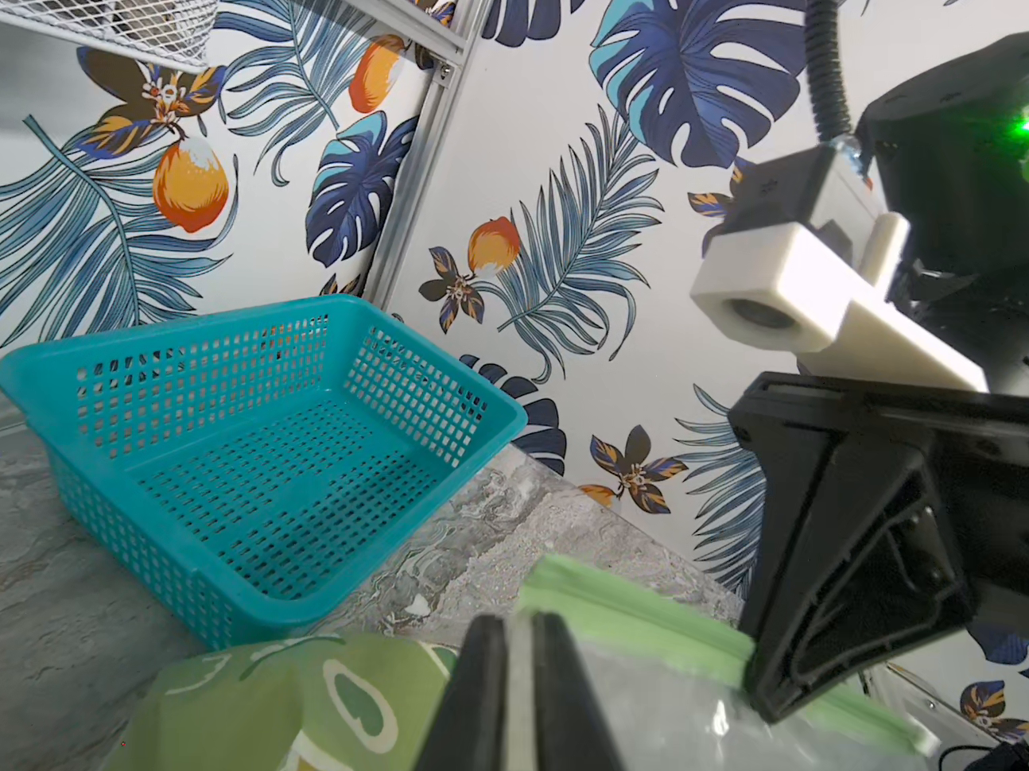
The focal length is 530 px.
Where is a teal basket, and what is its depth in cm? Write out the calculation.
Pixel: (259, 443)
Edge pixels: (105, 545), (360, 300)
Size in the image = √((360 − 105)² + (545 − 300)²) = 354 px
Physical size ≈ 32.9 cm
Distance from the camera = focal length × physical size ÷ size in the image = 530 × 32.9 ÷ 354 = 49.3 cm
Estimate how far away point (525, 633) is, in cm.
9.0
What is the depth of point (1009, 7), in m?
0.515
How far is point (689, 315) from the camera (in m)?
0.677
